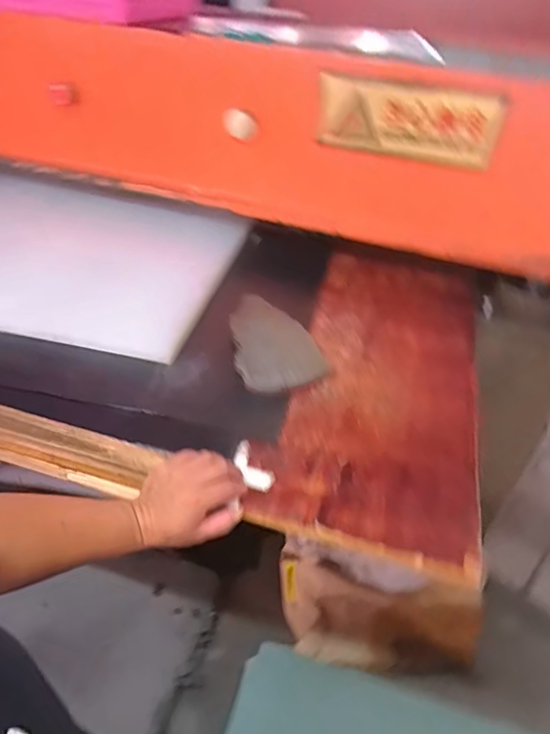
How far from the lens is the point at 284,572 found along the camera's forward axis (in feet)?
4.37

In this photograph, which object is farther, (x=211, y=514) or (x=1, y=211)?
(x=1, y=211)

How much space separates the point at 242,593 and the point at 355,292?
1099 millimetres

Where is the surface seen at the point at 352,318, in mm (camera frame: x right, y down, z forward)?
(129, -81, 860)

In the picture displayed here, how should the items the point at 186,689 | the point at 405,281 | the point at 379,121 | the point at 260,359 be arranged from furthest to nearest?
the point at 186,689
the point at 405,281
the point at 379,121
the point at 260,359

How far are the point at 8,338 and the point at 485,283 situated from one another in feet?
2.65

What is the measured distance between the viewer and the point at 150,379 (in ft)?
2.34

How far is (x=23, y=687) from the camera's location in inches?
9.31

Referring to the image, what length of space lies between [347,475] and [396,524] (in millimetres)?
82

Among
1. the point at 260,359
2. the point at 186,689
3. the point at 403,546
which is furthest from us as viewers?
the point at 186,689

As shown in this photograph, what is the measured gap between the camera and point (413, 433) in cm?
65.8

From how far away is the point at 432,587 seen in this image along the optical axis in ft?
4.17

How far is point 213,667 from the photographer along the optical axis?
1259 millimetres

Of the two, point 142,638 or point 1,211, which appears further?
point 142,638

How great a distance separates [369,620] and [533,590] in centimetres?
52.5

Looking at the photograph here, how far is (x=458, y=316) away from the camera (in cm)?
86.6

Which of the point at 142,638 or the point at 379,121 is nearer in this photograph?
the point at 379,121

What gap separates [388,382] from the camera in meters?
0.74

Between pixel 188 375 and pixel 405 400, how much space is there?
0.977 ft

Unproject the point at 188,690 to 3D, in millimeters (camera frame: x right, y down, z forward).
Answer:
(-202, 756, 1213)

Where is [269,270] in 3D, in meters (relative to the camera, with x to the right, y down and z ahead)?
(-0.012, -0.202, 1.088)

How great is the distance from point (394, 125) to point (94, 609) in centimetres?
121.5

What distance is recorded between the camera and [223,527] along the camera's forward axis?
1.758 feet
